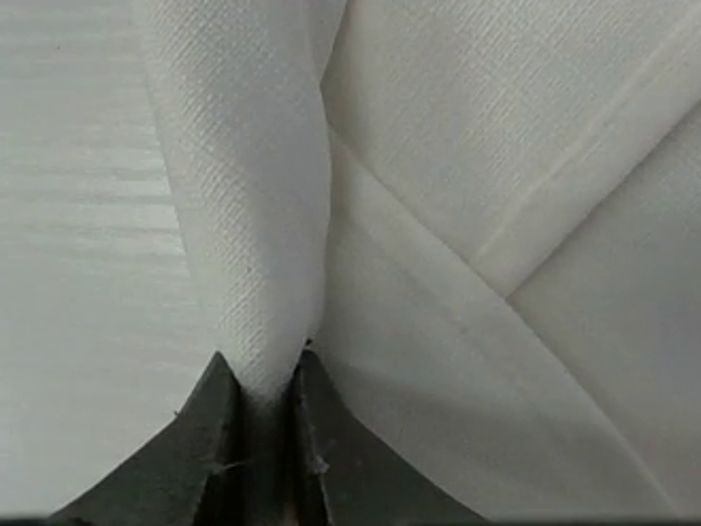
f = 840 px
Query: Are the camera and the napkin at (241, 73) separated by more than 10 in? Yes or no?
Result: No.
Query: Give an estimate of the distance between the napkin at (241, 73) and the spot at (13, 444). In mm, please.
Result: 97 mm.
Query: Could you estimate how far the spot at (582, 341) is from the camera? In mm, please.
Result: 140 mm.
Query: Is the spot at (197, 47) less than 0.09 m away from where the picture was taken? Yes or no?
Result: No.
